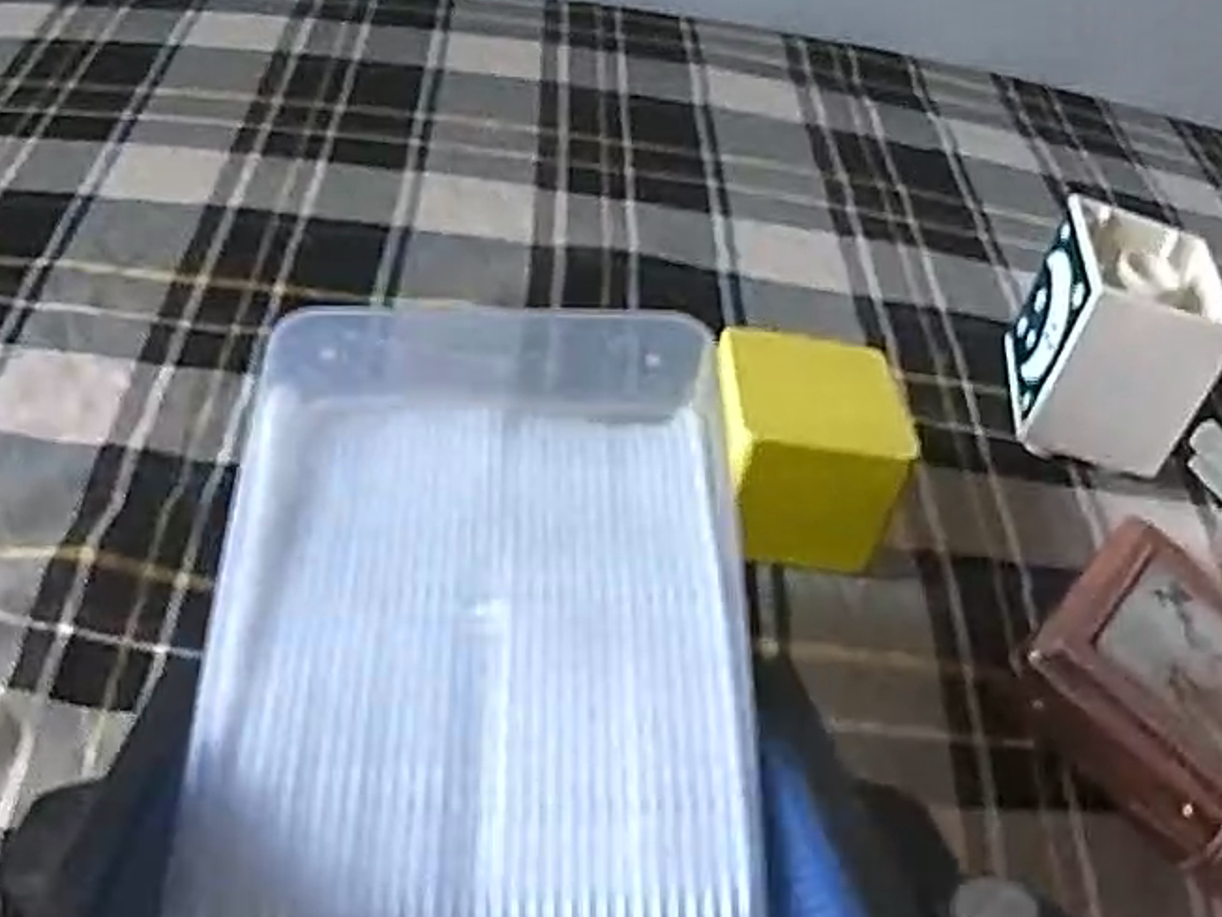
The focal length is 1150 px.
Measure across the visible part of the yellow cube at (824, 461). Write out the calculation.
Physical size: about 3.8 cm
Edge pixels: (810, 337), (837, 572)
Size in the image = sqrt((837 - 810)^2 + (572 - 337)^2) = 237 px
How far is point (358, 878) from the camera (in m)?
0.091
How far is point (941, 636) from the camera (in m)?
0.170
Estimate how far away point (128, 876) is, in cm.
8.3
